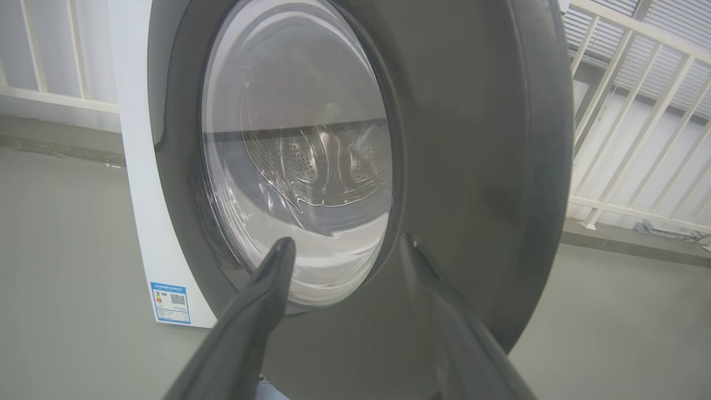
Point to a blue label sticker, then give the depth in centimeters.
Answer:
(170, 302), 53.9 centimeters

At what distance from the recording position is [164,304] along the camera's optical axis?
1.774 feet

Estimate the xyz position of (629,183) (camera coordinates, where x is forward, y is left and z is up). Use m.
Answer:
(1.463, -1.532, 0.188)

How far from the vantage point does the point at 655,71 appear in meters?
1.199

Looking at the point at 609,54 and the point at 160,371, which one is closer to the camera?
the point at 160,371

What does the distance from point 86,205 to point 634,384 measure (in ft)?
5.786

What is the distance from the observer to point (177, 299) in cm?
53.5

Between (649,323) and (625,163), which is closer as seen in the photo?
(649,323)

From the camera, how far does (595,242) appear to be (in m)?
1.475

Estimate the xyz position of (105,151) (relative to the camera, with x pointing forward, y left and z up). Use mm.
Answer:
(1144, 1103, 283)

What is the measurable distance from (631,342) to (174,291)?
52.59 inches

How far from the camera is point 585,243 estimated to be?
1.478m

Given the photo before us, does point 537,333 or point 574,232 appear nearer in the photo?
point 537,333

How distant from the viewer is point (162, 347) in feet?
1.772

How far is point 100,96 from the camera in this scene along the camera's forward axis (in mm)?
1145

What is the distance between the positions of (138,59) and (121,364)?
1.756 feet

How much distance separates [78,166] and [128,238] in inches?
25.72

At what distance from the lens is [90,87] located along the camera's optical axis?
1124mm

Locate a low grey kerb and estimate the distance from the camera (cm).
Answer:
(56, 139), 112.6 cm
